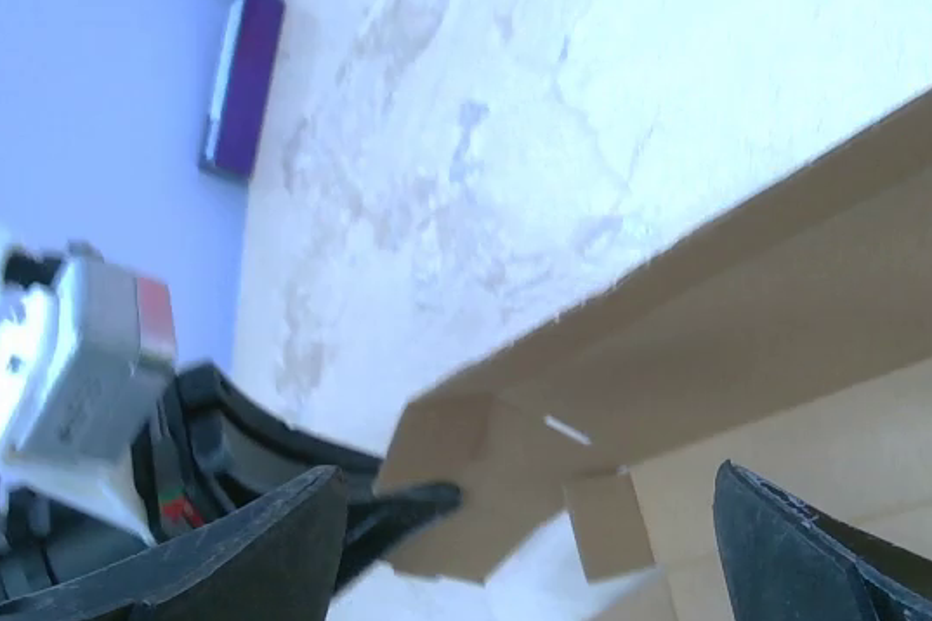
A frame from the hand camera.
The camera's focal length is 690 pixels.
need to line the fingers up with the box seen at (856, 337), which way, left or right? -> The answer is right.
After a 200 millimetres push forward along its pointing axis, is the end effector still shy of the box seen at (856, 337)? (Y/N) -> N.
